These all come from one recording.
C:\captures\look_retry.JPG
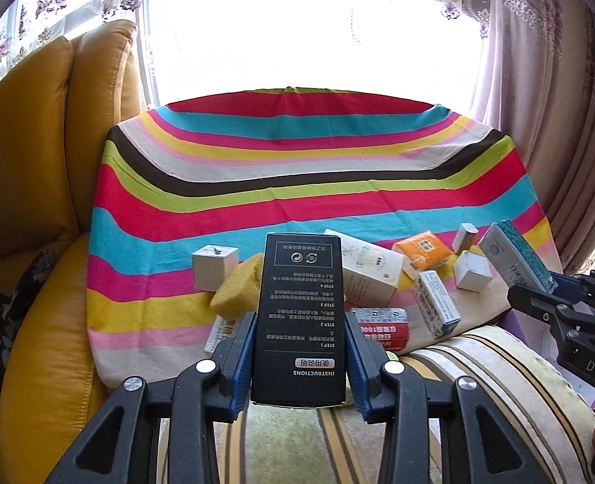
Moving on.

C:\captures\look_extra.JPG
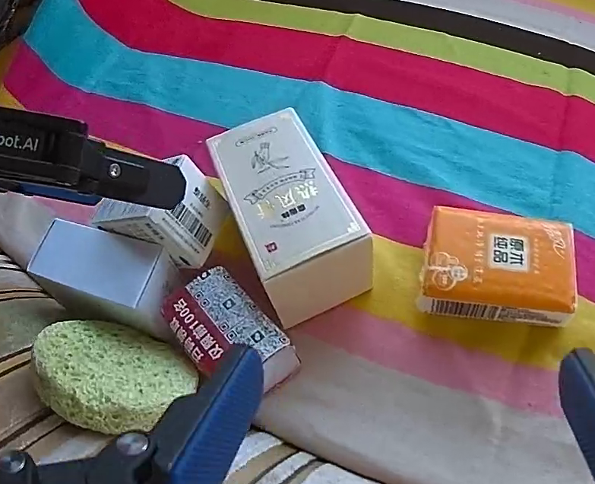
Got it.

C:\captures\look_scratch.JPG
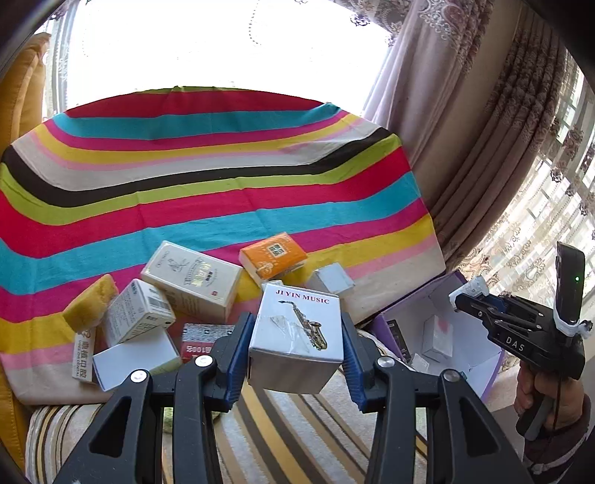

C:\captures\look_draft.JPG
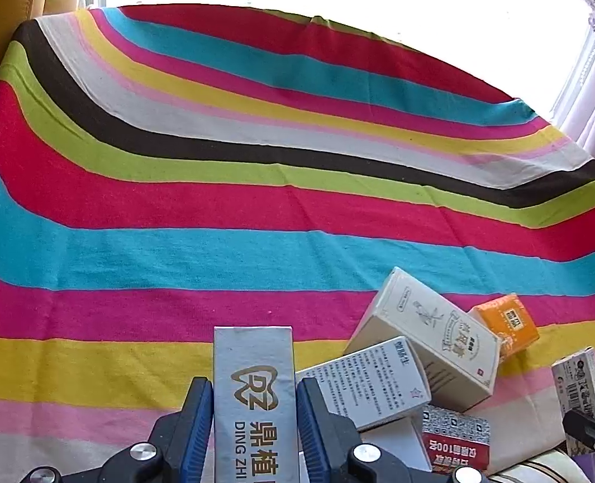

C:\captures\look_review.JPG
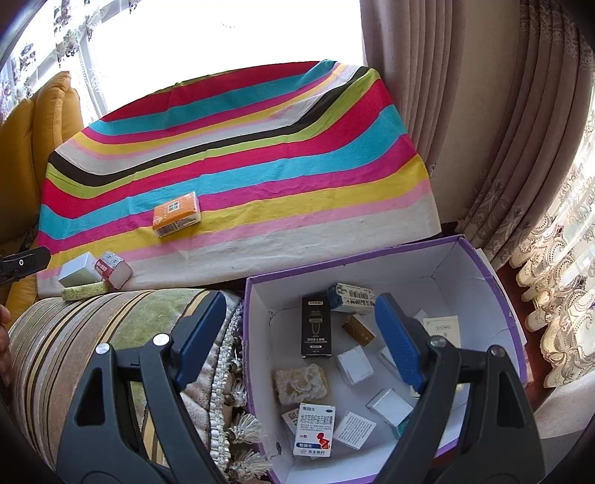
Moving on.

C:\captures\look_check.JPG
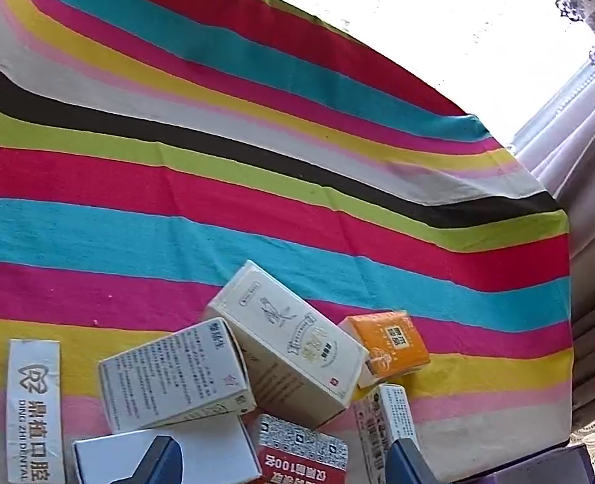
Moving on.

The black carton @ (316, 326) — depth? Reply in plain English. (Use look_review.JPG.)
The black carton @ (316, 326) is at a depth of 10.9 inches.
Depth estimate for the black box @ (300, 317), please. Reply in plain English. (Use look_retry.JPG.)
The black box @ (300, 317) sits 4.0 inches from the camera.
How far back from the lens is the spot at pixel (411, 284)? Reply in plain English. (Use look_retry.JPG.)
The spot at pixel (411, 284) is at a depth of 11.5 inches.
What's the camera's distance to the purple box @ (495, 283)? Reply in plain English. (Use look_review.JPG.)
The depth of the purple box @ (495, 283) is 8.4 inches.
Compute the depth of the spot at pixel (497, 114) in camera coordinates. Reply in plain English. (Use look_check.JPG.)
The depth of the spot at pixel (497, 114) is 30.8 inches.
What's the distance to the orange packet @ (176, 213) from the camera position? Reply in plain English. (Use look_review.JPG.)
The orange packet @ (176, 213) lies at roughly 11.5 inches from the camera.
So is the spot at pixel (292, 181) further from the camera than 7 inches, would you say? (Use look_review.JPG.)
Yes
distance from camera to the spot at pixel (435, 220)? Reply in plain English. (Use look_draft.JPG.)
The camera is separated from the spot at pixel (435, 220) by 14.9 inches.
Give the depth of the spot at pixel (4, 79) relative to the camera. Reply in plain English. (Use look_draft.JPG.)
Measured from the camera, the spot at pixel (4, 79) is 6.8 inches away.
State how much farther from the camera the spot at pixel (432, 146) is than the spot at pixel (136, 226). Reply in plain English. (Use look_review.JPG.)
The spot at pixel (432, 146) sits deeper in the scene than the spot at pixel (136, 226), by 11.1 inches.
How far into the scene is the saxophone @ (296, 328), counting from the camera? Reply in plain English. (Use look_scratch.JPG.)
The picture puts the saxophone @ (296, 328) at a depth of 3.7 inches.
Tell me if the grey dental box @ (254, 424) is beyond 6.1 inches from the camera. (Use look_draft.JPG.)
No
